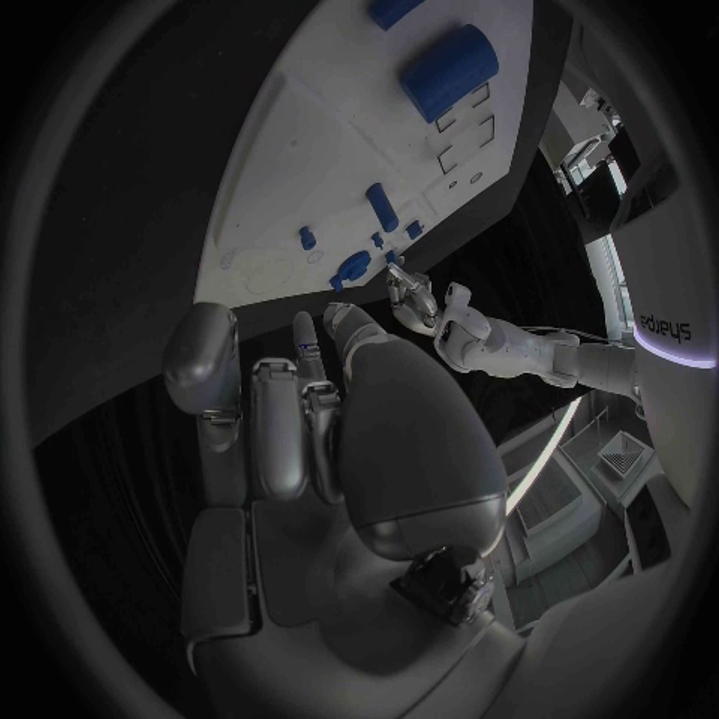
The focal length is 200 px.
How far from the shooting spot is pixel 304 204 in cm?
13.8

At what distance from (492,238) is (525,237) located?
32.8 centimetres

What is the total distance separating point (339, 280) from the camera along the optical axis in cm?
33.8

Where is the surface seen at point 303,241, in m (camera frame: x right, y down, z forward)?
(-0.046, -0.084, 0.164)

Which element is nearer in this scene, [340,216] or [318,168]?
[318,168]

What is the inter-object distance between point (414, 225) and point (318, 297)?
21.4 centimetres

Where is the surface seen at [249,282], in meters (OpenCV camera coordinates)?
(-0.123, -0.072, 0.208)

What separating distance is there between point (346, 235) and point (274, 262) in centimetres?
8.6

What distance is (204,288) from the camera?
0.16m

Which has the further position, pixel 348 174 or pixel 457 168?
pixel 457 168

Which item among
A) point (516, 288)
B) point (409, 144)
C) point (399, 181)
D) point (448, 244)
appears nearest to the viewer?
point (409, 144)

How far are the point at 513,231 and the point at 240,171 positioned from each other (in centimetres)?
176.6

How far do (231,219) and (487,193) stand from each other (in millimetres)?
478

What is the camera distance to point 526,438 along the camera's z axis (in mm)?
1711

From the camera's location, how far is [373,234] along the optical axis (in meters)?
0.28

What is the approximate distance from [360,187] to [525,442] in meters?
2.61

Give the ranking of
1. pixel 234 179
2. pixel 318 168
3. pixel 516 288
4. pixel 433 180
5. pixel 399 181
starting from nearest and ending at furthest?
pixel 234 179 < pixel 318 168 < pixel 399 181 < pixel 433 180 < pixel 516 288

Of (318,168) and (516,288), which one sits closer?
(318,168)

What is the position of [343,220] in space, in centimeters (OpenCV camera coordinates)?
(-1.1, -11.3, 18.7)

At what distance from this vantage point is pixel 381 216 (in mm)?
162

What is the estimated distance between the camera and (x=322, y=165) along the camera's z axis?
0.373 feet

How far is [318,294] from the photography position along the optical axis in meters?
0.38

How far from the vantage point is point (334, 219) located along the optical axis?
0.18 metres
